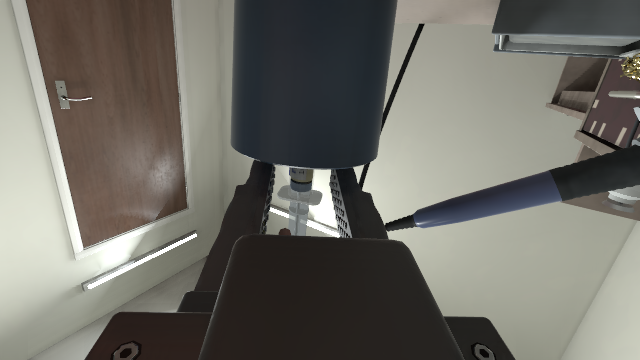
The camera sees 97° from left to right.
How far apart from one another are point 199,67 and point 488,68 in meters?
2.039

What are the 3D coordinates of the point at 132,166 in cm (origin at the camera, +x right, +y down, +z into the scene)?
(-133.9, -9.6, 204.9)

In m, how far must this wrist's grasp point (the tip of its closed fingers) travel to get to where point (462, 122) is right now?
1.724

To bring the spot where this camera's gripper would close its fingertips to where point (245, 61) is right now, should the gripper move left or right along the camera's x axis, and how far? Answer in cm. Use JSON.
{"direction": "left", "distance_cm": 1.8}

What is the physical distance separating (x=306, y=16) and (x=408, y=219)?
0.480 ft

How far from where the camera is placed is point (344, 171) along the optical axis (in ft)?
0.495

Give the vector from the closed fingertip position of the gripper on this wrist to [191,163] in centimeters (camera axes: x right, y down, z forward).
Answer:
(-109.6, -13.6, 230.1)

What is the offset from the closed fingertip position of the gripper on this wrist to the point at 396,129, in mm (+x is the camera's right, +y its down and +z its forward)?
(502, -319, 1678)

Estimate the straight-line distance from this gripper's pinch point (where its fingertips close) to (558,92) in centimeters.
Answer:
167.1

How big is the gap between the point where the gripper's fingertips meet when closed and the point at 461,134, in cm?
173.0

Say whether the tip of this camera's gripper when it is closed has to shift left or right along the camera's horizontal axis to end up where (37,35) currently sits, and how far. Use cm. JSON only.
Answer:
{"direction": "left", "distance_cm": 143.6}

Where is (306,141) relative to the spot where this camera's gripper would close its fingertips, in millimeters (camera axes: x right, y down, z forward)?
(5, -9, -61)

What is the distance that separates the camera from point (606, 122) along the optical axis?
0.514 metres

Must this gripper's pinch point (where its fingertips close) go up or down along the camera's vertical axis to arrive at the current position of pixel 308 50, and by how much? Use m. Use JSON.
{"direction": "up", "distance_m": 0.038}

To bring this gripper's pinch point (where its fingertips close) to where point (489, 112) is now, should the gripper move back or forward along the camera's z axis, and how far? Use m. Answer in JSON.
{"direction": "forward", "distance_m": 1.399}

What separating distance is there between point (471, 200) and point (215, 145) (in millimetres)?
2708

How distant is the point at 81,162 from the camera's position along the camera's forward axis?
1.776 m

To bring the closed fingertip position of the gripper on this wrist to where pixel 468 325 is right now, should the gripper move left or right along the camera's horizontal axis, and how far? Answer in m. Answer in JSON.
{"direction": "right", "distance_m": 0.042}

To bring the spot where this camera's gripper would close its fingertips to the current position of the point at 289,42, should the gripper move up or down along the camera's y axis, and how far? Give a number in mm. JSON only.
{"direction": "up", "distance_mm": 41}

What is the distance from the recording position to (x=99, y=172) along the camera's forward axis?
73.89 inches
